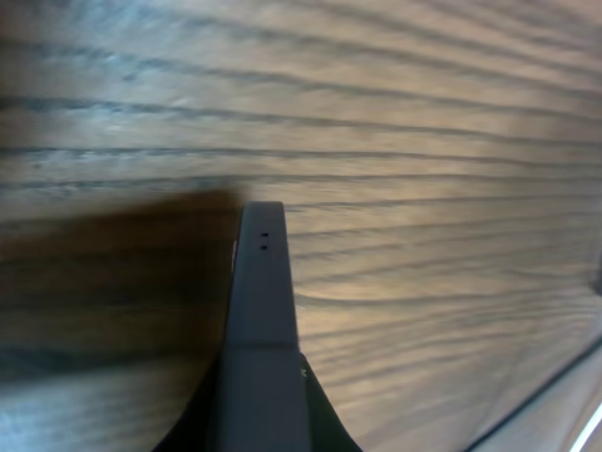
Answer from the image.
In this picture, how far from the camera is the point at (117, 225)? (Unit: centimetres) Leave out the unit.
7.3
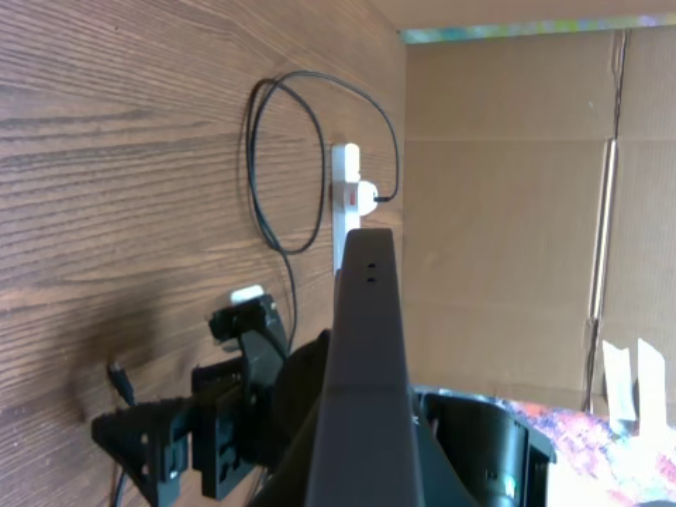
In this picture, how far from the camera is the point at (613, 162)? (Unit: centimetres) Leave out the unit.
87.9
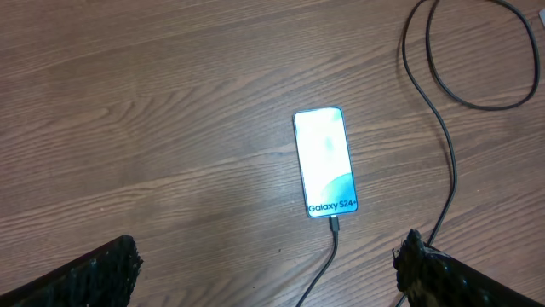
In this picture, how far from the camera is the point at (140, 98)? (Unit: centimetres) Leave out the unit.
41.3
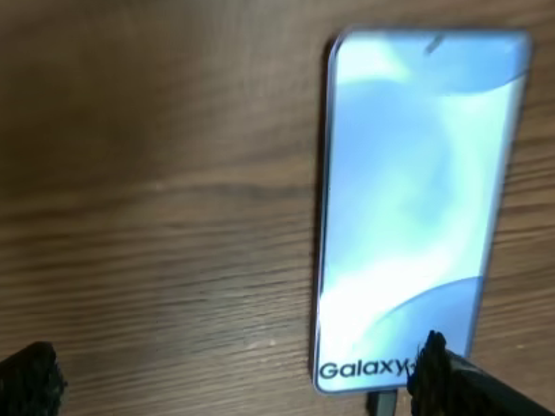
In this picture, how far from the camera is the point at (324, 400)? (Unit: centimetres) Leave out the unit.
21.8
